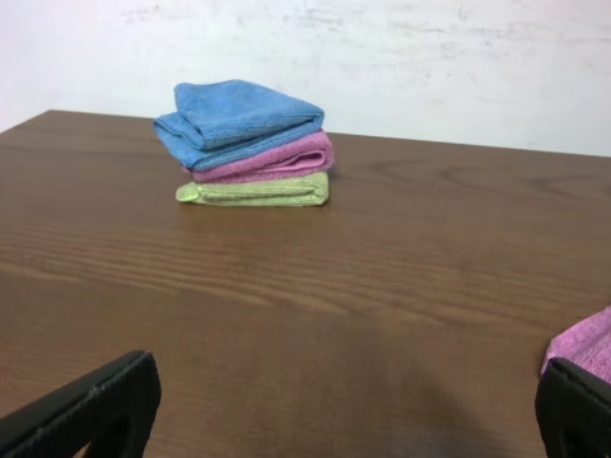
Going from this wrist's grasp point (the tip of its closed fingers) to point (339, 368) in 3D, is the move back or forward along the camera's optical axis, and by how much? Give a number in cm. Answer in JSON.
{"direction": "forward", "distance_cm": 18.2}

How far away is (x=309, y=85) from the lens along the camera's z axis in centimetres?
61.7

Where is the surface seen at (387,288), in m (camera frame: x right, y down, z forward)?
(0.068, 0.049, 0.339)

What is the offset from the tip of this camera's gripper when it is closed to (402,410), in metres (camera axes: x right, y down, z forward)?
(0.052, 0.078, 0.155)

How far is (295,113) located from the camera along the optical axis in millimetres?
444

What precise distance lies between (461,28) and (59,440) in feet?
1.986

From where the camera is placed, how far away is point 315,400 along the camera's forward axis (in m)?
0.258

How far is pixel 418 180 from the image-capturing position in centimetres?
49.0

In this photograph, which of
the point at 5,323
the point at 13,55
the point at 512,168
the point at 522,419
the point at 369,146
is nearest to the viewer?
the point at 522,419

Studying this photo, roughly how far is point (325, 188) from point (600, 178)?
35.6 centimetres

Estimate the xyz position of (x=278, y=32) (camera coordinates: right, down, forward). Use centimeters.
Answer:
(-3.8, -27.8, 59.0)

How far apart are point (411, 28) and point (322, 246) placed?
35.3 cm

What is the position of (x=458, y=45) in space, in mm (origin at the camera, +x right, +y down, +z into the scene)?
(209, -250, 543)

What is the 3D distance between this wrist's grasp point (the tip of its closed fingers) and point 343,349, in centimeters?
20.2

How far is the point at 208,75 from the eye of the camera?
64.4 centimetres

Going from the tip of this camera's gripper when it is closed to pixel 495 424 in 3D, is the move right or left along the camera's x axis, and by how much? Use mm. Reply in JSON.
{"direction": "right", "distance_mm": 107}

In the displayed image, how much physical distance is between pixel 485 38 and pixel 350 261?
15.12 inches

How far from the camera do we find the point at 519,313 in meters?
0.309

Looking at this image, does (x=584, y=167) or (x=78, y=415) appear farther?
(x=584, y=167)

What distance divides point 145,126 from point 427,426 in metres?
0.566

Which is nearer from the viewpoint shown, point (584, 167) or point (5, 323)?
point (5, 323)

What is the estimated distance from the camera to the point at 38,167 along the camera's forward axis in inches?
20.66

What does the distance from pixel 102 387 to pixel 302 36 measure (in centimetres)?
58.9

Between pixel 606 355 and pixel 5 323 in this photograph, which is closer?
pixel 606 355

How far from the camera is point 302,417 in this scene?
9.79 inches

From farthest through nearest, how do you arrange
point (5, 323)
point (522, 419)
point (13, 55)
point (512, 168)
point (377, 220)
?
point (13, 55)
point (512, 168)
point (377, 220)
point (5, 323)
point (522, 419)

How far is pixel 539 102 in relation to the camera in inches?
21.75
